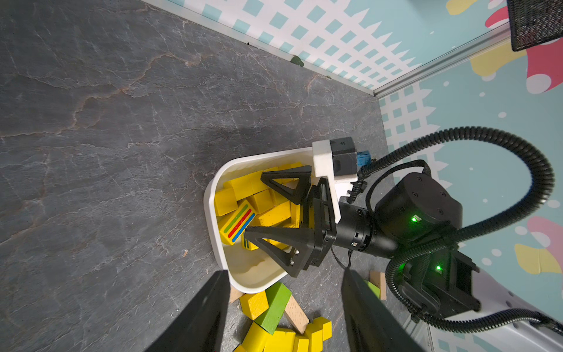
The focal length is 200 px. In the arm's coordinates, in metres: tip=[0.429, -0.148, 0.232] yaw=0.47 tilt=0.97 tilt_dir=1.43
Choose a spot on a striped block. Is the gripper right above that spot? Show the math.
Striped block: pixel (239, 220)
Going straight down, the gripper lands at: (177, 249)
Error right in the image ≈ 0.068 m
Error up in the image ≈ 0.035 m
Image right, in the arm's axes = (cos(yaw), sin(yaw)) = (cos(0.47), sin(0.47)) = (0.892, 0.453)
Image up, in the arm's axes = (-sin(yaw), cos(yaw)) = (-0.453, 0.892)
Move = error right * image right + error up * image up = 0.068 * (0.892, 0.453) + 0.035 * (-0.453, 0.892) = (0.045, 0.062) m
New position = tip + move = (0.429, -0.148) + (0.045, 0.062) = (0.474, -0.086) m
Distance to move = sqrt(0.045^2 + 0.062^2) = 0.077 m
Lined up (within 0.02 m)? 0.077 >= 0.02, so no
